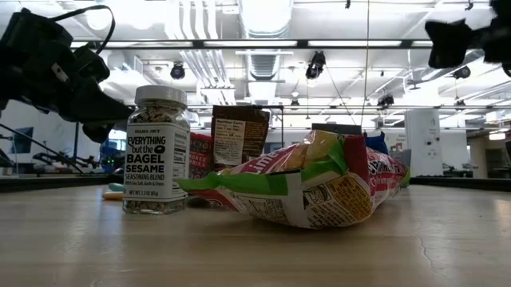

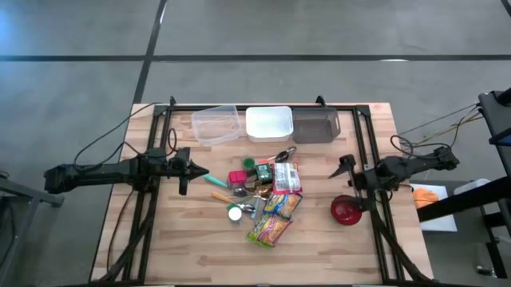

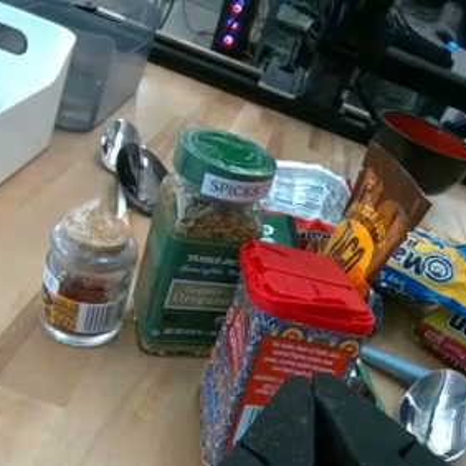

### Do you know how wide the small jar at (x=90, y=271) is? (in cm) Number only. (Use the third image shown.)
3.8

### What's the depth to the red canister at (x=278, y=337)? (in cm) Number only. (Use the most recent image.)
18.3

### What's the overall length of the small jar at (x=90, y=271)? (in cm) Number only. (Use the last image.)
6.8

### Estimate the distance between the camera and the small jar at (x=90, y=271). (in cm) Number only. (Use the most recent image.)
23.4

